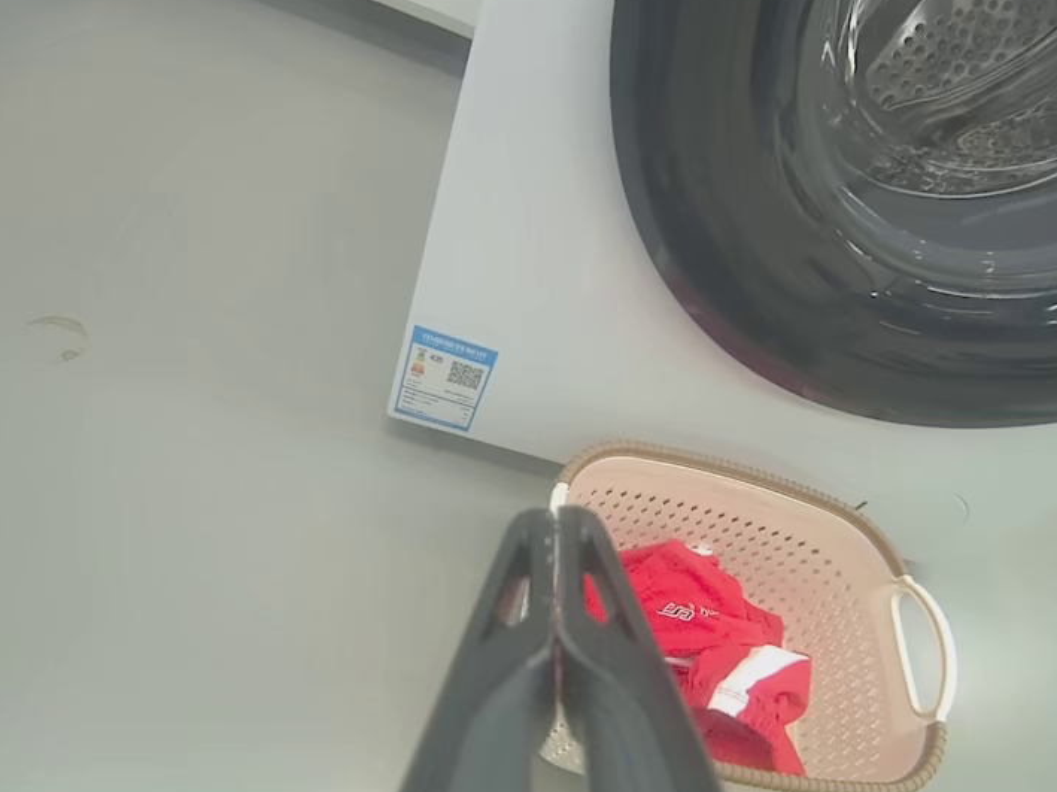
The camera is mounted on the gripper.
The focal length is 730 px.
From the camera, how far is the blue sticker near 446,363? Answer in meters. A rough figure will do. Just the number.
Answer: 0.60
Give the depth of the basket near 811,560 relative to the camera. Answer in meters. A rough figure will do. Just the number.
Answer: 0.65
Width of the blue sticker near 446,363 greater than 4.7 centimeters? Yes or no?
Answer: Yes
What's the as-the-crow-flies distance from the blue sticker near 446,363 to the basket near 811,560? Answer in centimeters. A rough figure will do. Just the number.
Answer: 36
